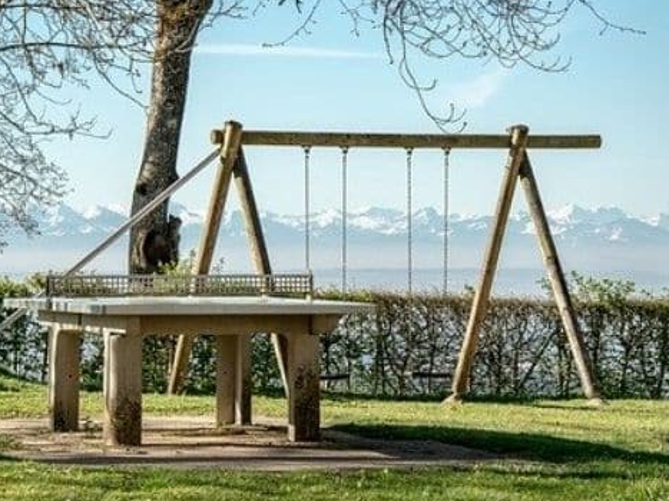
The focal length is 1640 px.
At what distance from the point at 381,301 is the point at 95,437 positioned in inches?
299

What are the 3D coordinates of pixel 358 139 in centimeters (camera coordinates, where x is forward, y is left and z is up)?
(1656, -25, 112)

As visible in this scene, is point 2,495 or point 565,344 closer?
point 2,495

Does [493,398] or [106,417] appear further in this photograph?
[493,398]

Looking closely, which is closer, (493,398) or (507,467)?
(507,467)

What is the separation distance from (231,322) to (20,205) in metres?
13.5

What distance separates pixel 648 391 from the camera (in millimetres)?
19731

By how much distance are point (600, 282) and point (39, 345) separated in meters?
6.77

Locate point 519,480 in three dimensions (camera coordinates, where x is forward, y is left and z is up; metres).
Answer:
(9.55, -1.08, -1.35)

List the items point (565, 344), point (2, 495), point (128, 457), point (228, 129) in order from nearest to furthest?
point (2, 495)
point (128, 457)
point (228, 129)
point (565, 344)

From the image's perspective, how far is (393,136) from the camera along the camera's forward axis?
16.7 metres

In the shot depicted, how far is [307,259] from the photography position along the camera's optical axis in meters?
16.7

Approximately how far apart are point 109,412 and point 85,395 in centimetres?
604

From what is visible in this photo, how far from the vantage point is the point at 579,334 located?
1696cm

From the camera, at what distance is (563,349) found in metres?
19.4

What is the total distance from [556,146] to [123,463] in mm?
8198

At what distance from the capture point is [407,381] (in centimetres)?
1939

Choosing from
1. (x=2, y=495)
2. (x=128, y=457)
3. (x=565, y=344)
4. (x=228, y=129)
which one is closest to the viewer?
(x=2, y=495)

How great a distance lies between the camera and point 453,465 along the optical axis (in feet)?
33.9

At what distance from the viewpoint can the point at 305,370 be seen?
11529mm

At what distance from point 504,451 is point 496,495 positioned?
2.52m

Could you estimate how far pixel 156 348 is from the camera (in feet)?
62.6

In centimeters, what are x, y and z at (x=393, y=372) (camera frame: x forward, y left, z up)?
(1939, -70, -145)
